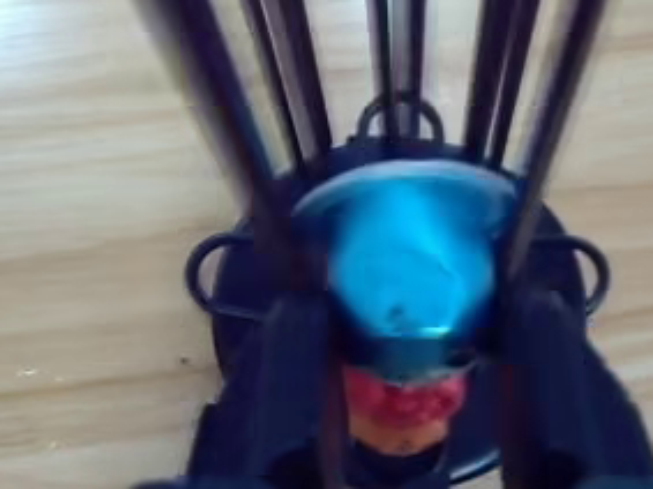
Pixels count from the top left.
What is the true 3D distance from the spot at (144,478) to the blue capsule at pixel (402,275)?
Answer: Estimated: 5.0 inches.
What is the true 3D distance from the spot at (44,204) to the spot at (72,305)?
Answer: Estimated: 1.4 inches.
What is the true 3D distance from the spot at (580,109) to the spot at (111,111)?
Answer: Estimated: 6.2 inches.
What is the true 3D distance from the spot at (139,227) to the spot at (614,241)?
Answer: Estimated: 5.9 inches.
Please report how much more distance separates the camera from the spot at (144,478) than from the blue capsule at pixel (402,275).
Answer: I'd say 3.7 inches.
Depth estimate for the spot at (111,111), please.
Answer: Roughly 9.6 inches from the viewpoint.
